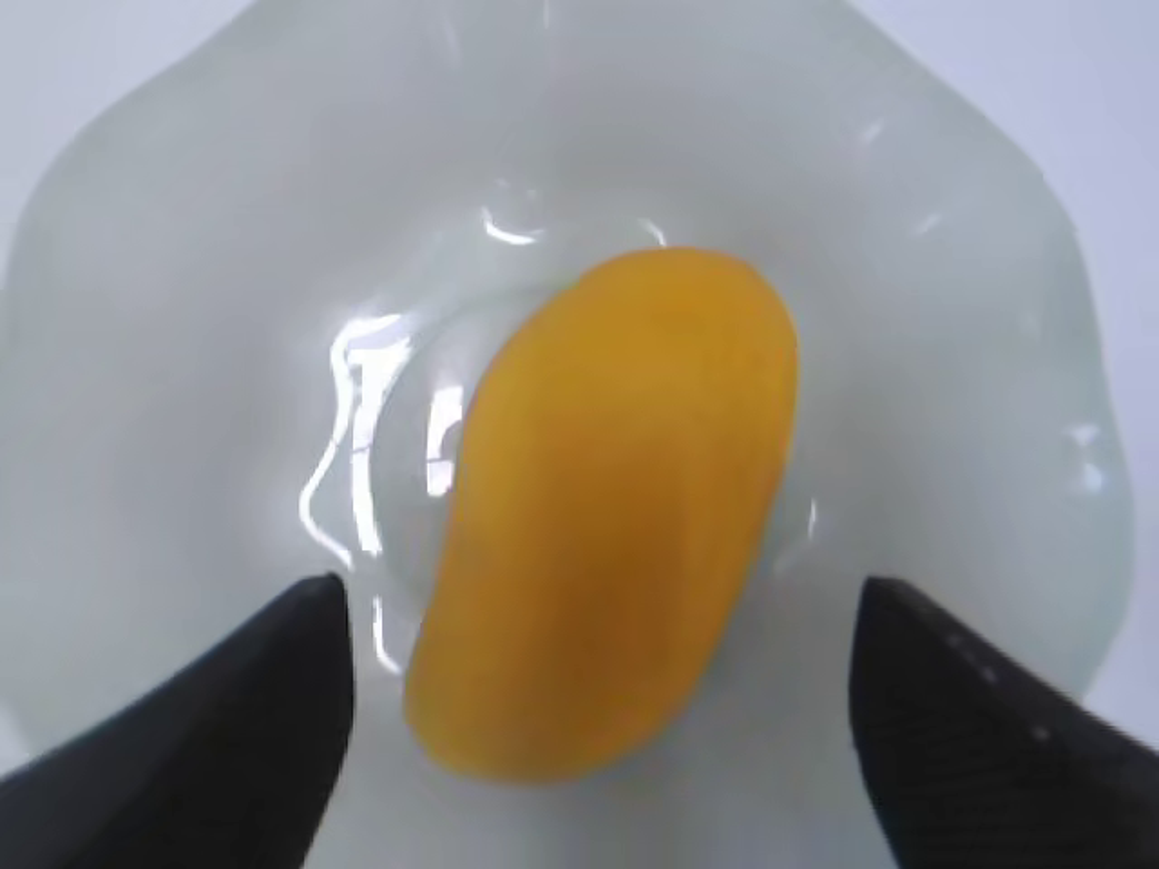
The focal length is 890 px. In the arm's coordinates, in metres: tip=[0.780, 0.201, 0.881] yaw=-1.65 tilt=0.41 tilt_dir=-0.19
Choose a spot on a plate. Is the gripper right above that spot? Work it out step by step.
Plate: at (276, 270)
Spot straight below the gripper: (582, 598)
Offset right in the image ≈ -0.064 m
Offset up in the image ≈ 0.065 m
Image right, in the arm's axes = (cos(yaw), sin(yaw)) = (cos(-1.65), sin(-1.65)) = (-0.079, -0.997)
Image up, in the arm's axes = (-sin(yaw), cos(yaw)) = (0.997, -0.079)
Move = offset right × image right + offset up × image up = -0.064 × (-0.079, -0.997) + 0.065 × (0.997, -0.079) = (0.070, 0.059) m
New position = tip + move = (0.780, 0.201) + (0.070, 0.059) = (0.850, 0.260) m
Distance to move = √(0.070² + 0.059²) = 0.092 m
Lined up (within 0.02 m)? 0.092 ≥ 0.02, so no
